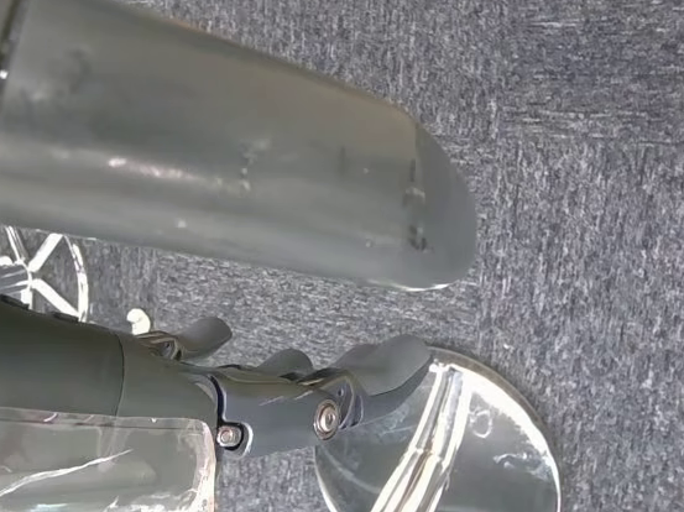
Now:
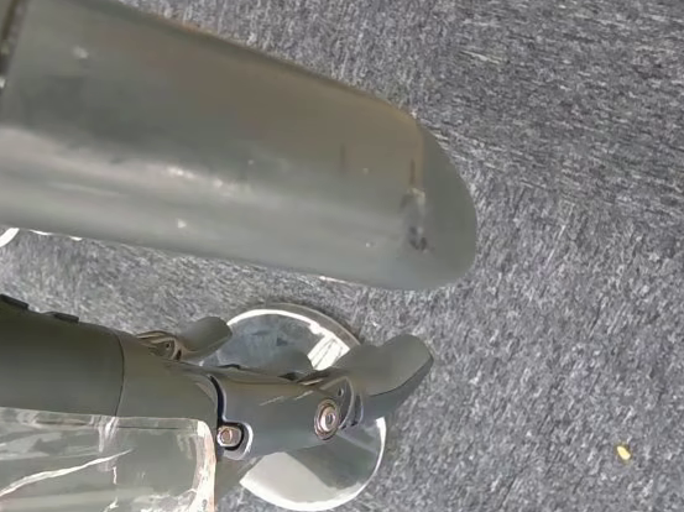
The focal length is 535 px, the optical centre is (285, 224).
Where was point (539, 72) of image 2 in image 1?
[627, 21]
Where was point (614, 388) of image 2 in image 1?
out of view
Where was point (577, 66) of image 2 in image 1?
[669, 3]
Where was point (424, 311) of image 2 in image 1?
[562, 316]
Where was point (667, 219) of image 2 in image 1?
out of view
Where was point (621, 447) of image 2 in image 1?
out of view
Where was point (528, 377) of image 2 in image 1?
out of view
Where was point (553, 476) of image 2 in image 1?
out of view
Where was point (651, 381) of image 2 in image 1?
out of view
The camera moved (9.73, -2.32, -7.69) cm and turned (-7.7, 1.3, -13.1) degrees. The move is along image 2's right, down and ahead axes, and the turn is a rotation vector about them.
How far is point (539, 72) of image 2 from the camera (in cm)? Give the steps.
Match in image 1: (627, 21)
Lens distortion: small
Without the rotation = (627, 21) rotated by (7.7, -1.3, 13.1) degrees = (674, 26)
Disparity in x = 674 - 539 = 135 px
Pixels from centre = 674 - 285 = 389 px
Depth = (focal length * move right - pixels from centre * move ahead) / disparity = (535 * 9.73 - 389 * (-7.69)) / 135 = (5205.55 - (-2991.41)) / 135 = 8196.96 / 135 = 60.7 cm
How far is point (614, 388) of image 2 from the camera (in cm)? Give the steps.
Match in image 1: out of view, so can't triangulate
Depth by eye ~ 61.3 cm
